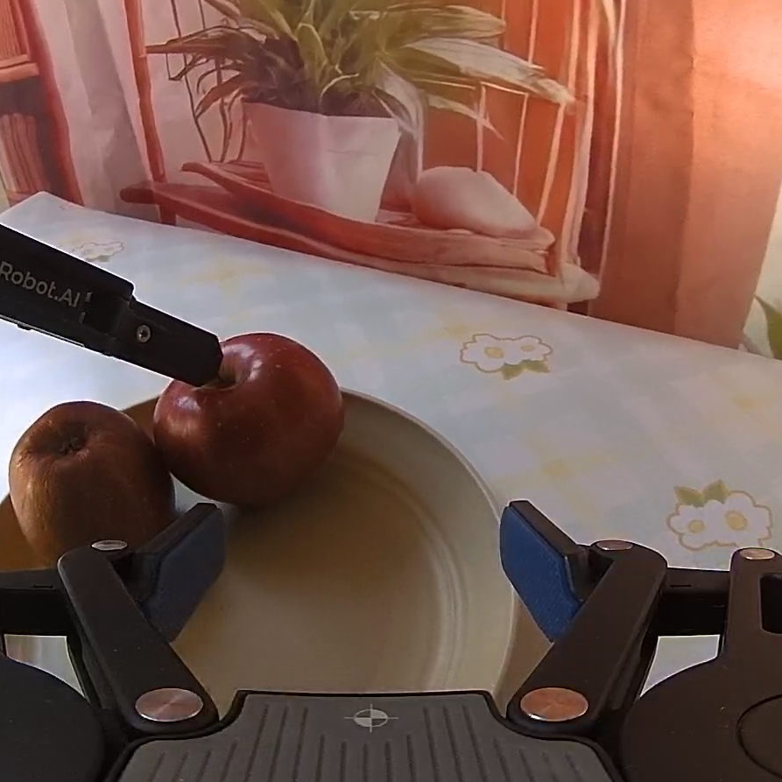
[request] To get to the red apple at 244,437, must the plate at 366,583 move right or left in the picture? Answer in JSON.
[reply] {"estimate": "left"}
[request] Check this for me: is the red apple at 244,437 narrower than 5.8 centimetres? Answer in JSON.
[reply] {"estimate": true}
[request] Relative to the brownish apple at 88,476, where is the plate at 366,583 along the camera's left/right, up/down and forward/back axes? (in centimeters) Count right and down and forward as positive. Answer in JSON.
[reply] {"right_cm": 9.1, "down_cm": 3.8, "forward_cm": 1.5}
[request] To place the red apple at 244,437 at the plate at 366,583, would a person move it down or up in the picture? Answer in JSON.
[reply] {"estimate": "down"}
